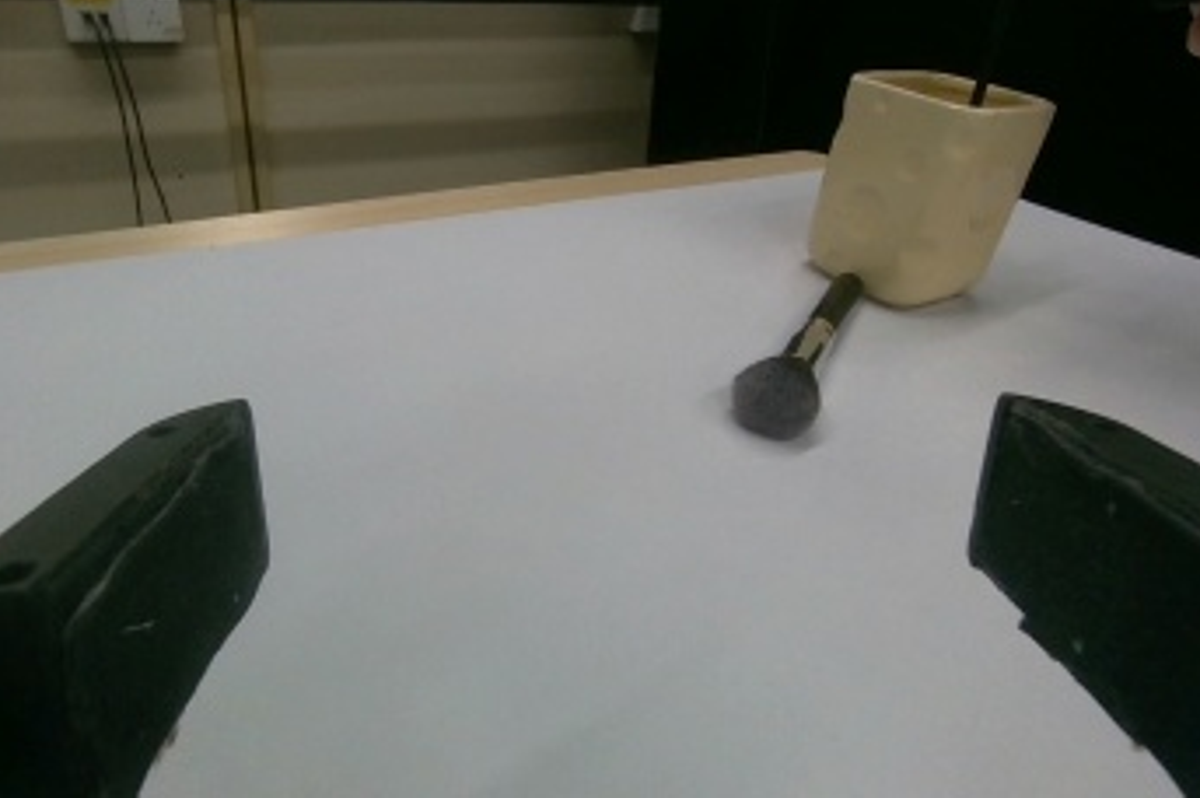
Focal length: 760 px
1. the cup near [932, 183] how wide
99 mm
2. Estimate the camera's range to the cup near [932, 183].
374 mm
